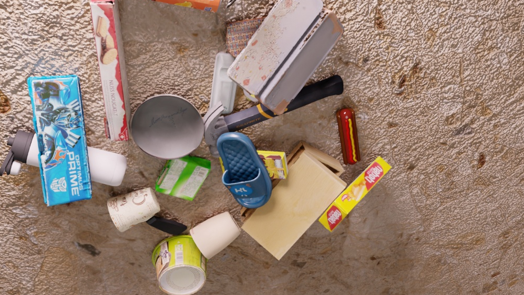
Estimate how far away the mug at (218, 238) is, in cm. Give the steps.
Opposite edges: (196, 245), (234, 220)
Physical size ≈ 11.3 cm
Size in pixels = sqrt((234 - 196)^2 + (245 - 220)^2) = 45 px
Focal length ≈ 480 px
Distance from the camera = focal length * physical size / size in pixels = 480 * 11.3 / 45 = 120.5 cm
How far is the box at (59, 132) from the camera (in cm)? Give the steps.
Opposite edges: (52, 76), (69, 202)
Physical size ≈ 24.1 cm
Size in pixels = sqrt((69 - 52)^2 + (202 - 76)^2) = 127 px
Distance from the camera = focal length * physical size / size in pixels = 480 * 24.1 / 127 = 91.1 cm
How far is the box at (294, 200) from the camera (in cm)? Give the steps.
Opposite edges: (330, 156), (256, 242)
Physical size ≈ 26.7 cm
Size in pixels = sqrt((330 - 256)^2 + (242 - 156)^2) = 113 px
Distance from the camera = focal length * physical size / size in pixels = 480 * 26.7 / 113 = 113.4 cm
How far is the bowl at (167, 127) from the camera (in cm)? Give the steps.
Opposite edges: (130, 127), (204, 127)
Physical size ≈ 15.0 cm
Size in pixels = 204 - 130 = 74 px
Distance from the camera = focal length * physical size / size in pixels = 480 * 15.0 / 74 = 97.3 cm
